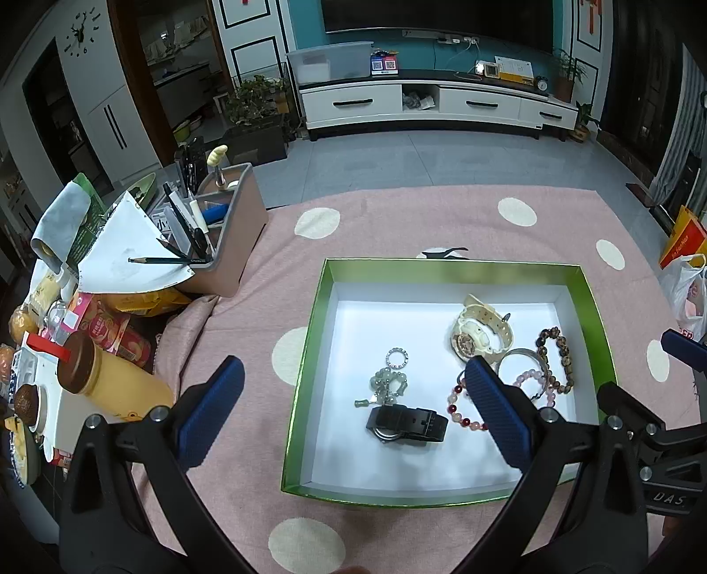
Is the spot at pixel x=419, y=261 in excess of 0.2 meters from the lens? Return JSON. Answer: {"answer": true}
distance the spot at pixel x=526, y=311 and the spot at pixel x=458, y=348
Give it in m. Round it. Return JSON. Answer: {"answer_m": 0.11}
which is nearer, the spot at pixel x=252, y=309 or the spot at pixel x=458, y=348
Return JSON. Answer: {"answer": "spot at pixel x=458, y=348"}
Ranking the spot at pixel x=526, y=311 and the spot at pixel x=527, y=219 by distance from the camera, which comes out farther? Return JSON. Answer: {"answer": "spot at pixel x=527, y=219"}
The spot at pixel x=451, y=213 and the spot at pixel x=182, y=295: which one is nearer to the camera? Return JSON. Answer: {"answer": "spot at pixel x=182, y=295"}
